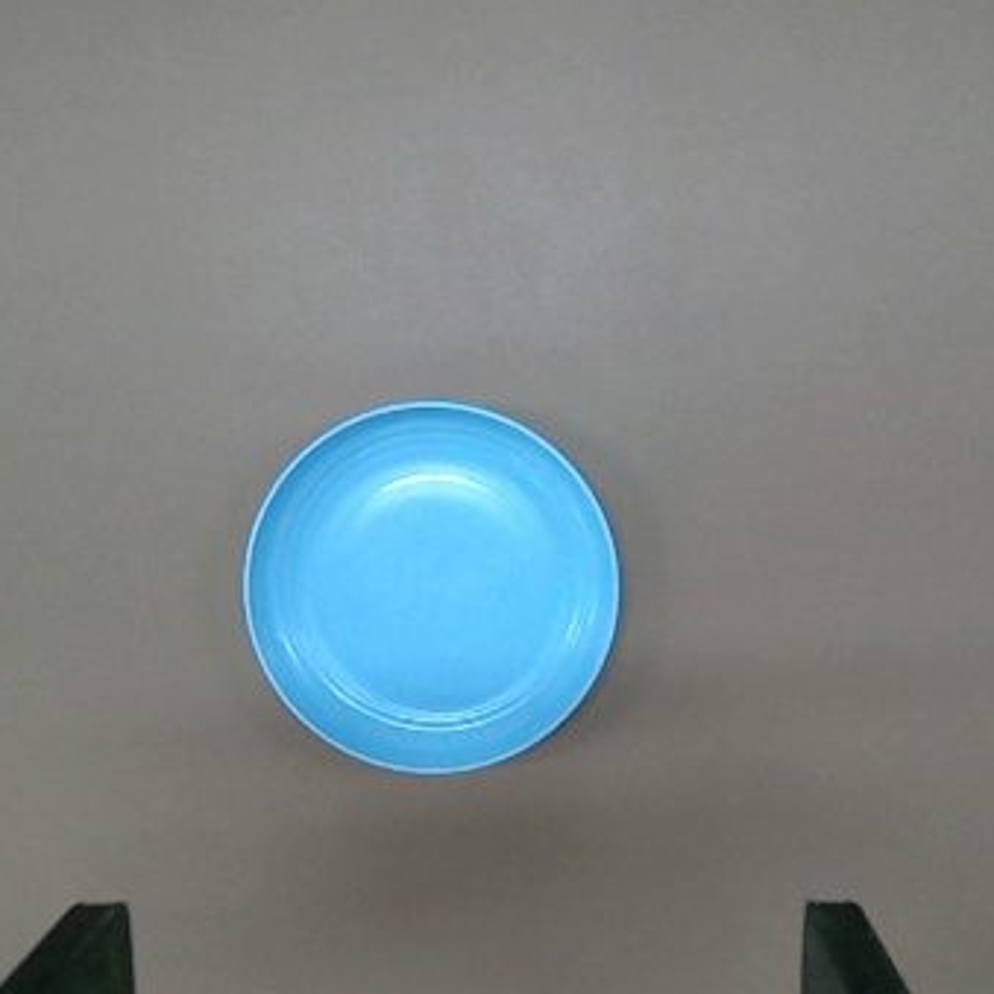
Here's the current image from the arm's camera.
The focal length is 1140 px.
can see the blue plate = yes
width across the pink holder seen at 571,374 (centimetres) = pink holder not found
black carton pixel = not visible
